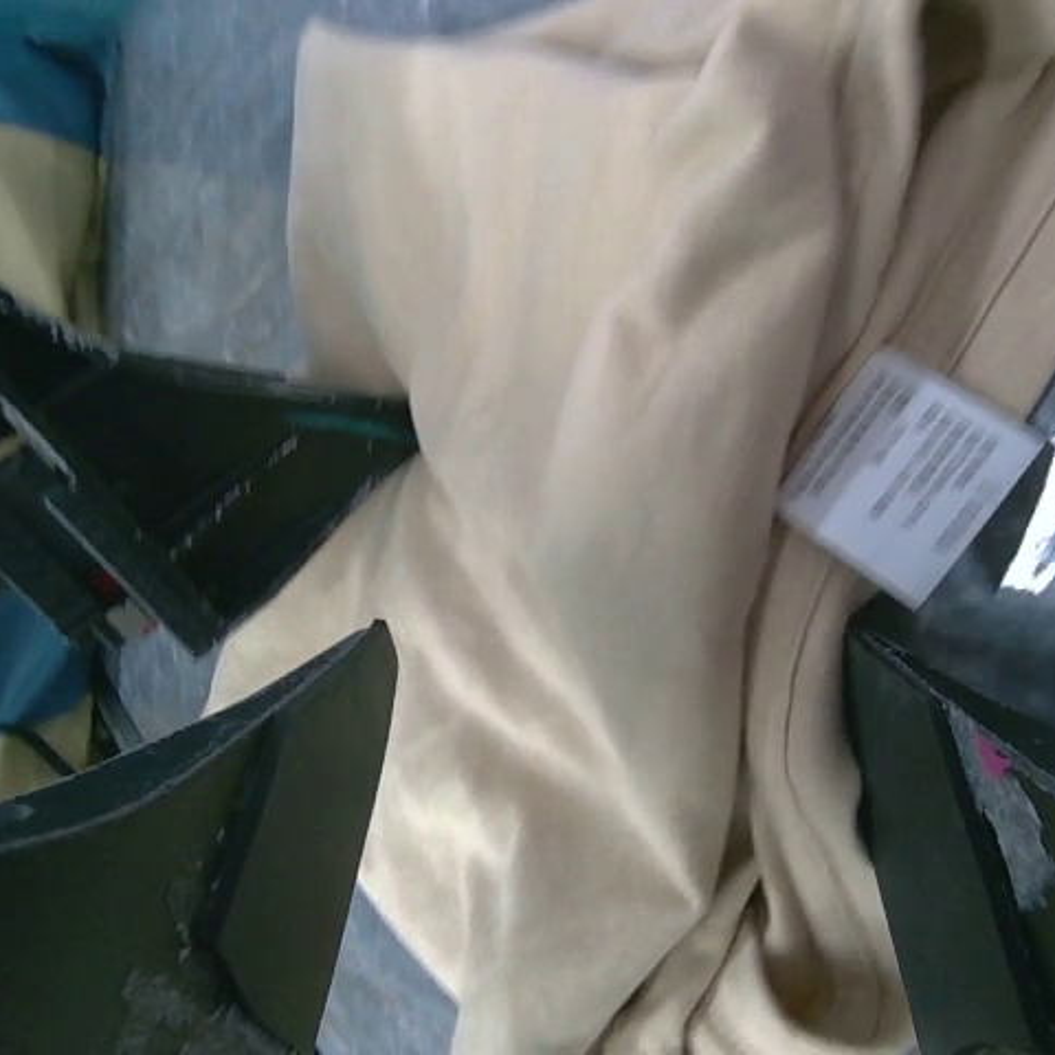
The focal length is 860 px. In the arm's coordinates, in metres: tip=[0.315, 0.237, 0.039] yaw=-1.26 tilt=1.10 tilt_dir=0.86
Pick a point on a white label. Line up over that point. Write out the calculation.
White label: pixel (911, 471)
Spot straight below the gripper: (615, 649)
Error right in the image ≈ 0.045 m
Error up in the image ≈ 0.029 m
Image right, in the arm's axes = (cos(yaw), sin(yaw)) = (cos(-1.26), sin(-1.26)) = (0.306, -0.952)
Image up, in the arm's axes = (-sin(yaw), cos(yaw)) = (0.952, 0.306)
Move = error right · image right + error up · image up = 0.045 · (0.306, -0.952) + 0.029 · (0.952, 0.306) = (0.041, -0.034) m
New position = tip + move = (0.315, 0.237) + (0.041, -0.034) = (0.356, 0.203) m
Distance to move = √(0.041² + (-0.034)²) = 0.053 m
Lined up already (within 0.02 m)? 0.053 ≥ 0.02, so no
